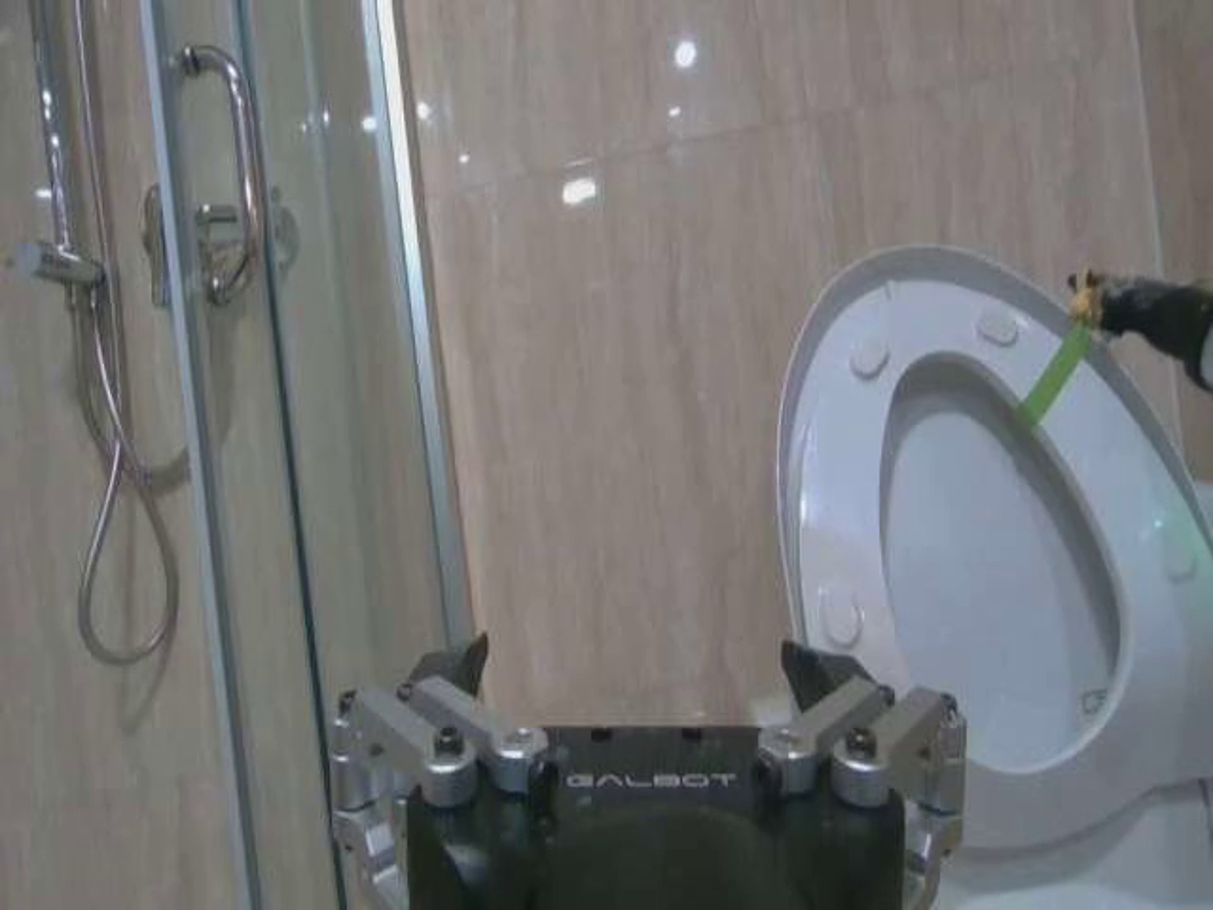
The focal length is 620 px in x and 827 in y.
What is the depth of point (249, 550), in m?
0.486
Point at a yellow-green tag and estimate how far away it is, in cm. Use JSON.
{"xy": [1071, 351], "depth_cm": 60.4}
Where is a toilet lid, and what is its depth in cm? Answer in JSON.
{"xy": [1005, 564], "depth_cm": 62.8}
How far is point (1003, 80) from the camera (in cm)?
92.7
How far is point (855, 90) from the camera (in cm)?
93.0
